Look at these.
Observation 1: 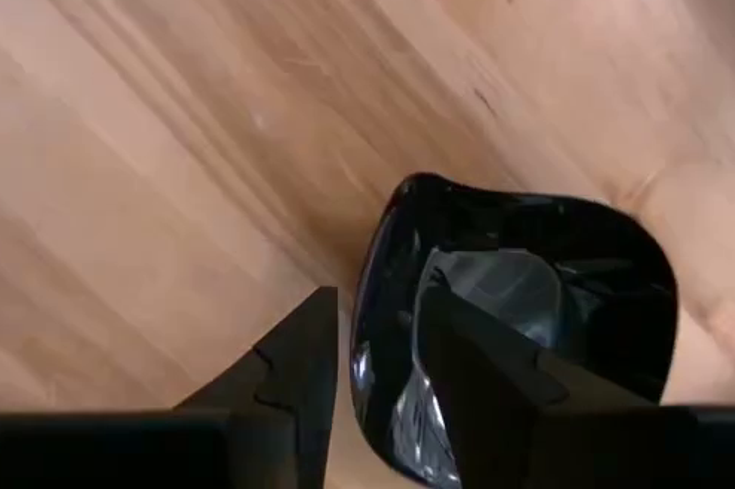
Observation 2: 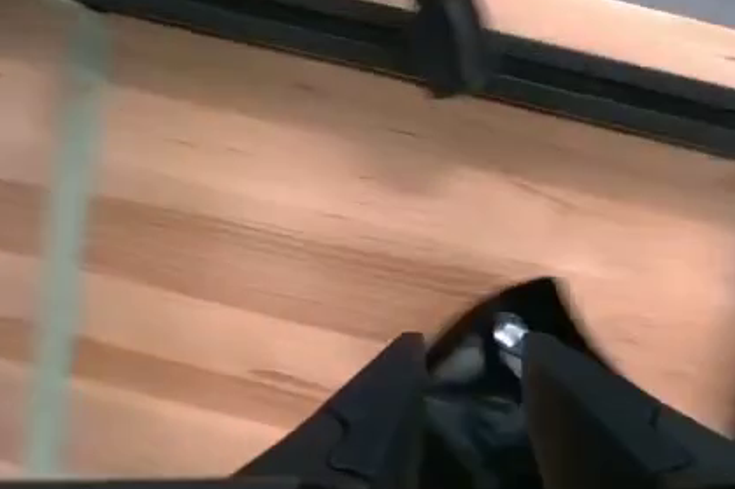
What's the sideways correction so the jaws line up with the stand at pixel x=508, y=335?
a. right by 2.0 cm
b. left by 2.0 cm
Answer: a
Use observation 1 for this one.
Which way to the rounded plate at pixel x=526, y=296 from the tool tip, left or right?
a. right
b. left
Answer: a
